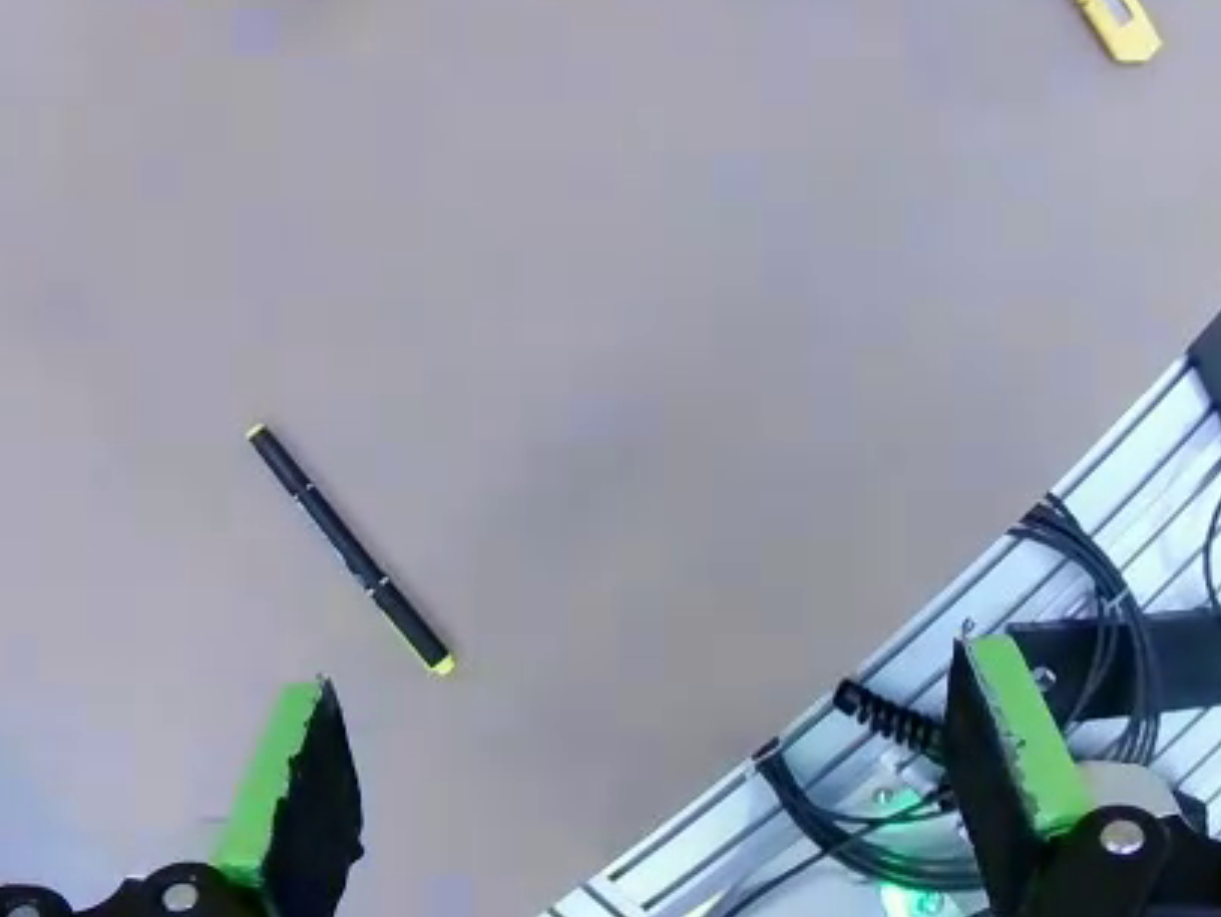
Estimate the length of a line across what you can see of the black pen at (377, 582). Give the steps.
True span: about 13.4 cm
Edges: (252, 429), (450, 671)
Apparent span = sqrt((450 - 252)^2 + (671 - 429)^2) = 313 px
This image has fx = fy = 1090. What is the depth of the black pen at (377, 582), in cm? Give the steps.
Depth = focal length * true span / apparent span = 1090 * 13.4 / 313 = 46.7 cm
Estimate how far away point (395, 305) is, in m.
0.444
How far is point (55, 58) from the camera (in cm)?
45.2
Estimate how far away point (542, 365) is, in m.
0.440
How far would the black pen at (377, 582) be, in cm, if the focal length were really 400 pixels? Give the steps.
Depth = focal length * true span / apparent span = 400 * 13.4 / 313 = 17.1 cm
